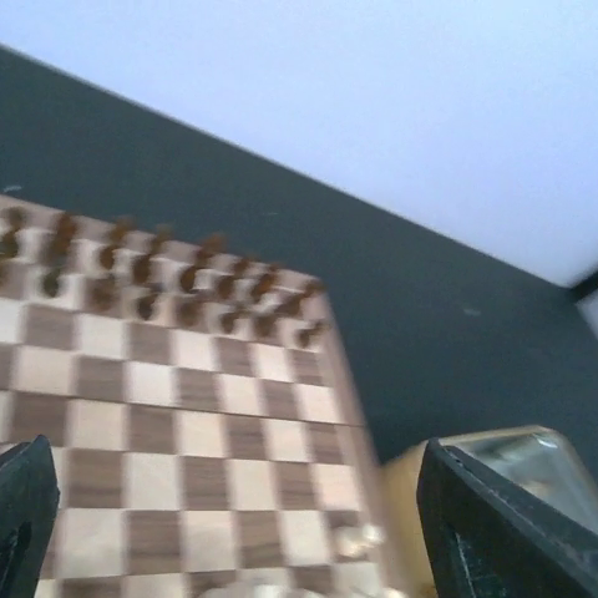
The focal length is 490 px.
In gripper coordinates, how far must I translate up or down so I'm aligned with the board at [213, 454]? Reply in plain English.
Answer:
The up/down offset of the board at [213, 454] from the tool axis, in the tool frame, is 13.1 cm down.
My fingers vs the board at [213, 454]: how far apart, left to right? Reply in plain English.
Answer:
The sideways correction needed to align the end effector with the board at [213, 454] is 1.6 cm left.
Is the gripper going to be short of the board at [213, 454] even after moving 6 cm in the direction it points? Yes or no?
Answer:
Yes.
